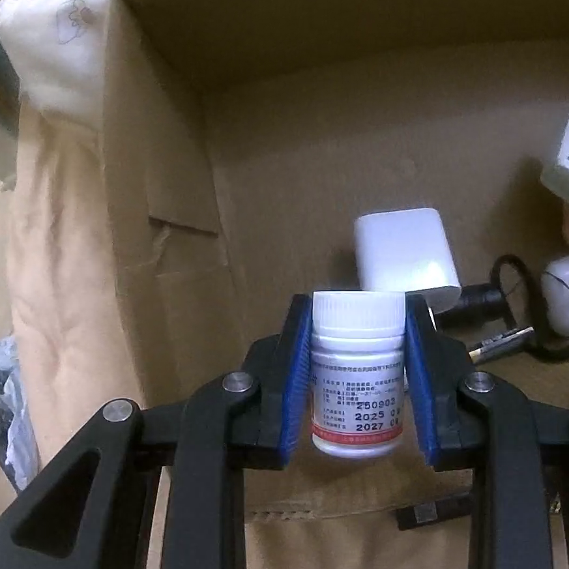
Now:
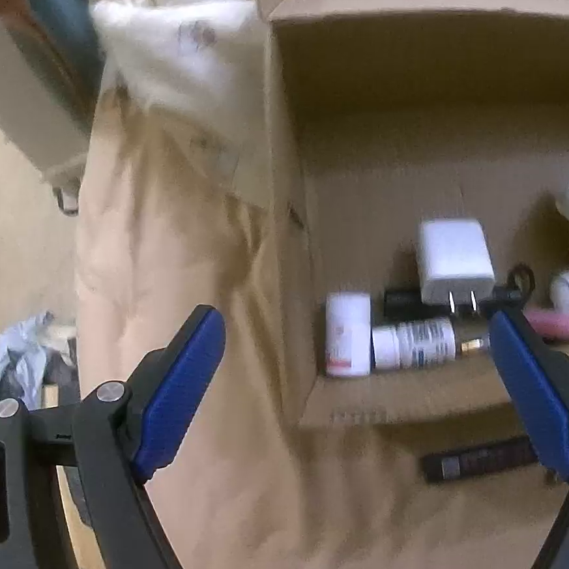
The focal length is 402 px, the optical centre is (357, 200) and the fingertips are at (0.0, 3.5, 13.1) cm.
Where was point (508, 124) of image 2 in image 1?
[472, 73]
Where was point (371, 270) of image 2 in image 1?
[303, 281]
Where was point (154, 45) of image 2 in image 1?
[35, 39]
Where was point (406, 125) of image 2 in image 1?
[338, 86]
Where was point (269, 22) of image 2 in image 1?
out of view
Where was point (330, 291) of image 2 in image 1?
[257, 312]
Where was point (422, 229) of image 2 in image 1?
[359, 227]
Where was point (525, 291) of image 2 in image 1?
[509, 289]
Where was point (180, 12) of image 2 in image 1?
out of view
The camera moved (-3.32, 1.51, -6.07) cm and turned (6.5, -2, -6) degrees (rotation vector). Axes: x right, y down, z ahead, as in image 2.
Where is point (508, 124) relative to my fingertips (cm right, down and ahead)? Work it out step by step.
Match in image 1: (472, 73)
Lens distortion: too large to triangulate
Depth ≈ 28.3 cm
Right of the camera ≈ 11.3 cm
Down from the camera ≈ -5.7 cm
From the fingertips = (right, down, depth) − fingertips = (11.3, -5.7, 28.3) − (0.0, 3.5, 13.1) = (11.3, -9.2, 15.2) cm
Is that point where the fingertips would close? no
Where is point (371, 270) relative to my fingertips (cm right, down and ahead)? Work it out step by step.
Match in image 1: (303, 281)
Lens distortion: small
With the camera's turn undone = (303, 281) rotated by (-6.5, 2, 6) degrees = (305, 324)
Parallax in x = 305 − 371 = -66 px
Pixels from centre = 305 − 357 = -52 px
Depth = (focal length × move right − pixels from centre × move ahead) ÷ parallax = (402 × (-3.32) − (-52) × (-6.07)) ÷ (-66) = (-1334.64 − 315.64) ÷ (-66) = -1650.28 ÷ (-66) = 25.0 cm
Right of the camera = (x − centre x) × depth ÷ focal length = (371 − 357) × 25.0 ÷ 402 = 0.9 cm
Down from the camera = (y − centre y) × depth ÷ focal length = (270 − 200) × 25.0 ÷ 402 = 4.4 cm
From the fingertips = (right, down, depth) − fingertips = (0.9, 4.4, 25.0) − (0.0, 3.5, 13.1) = (0.9, 0.9, 11.9) cm
Is that point where the fingertips would close? no
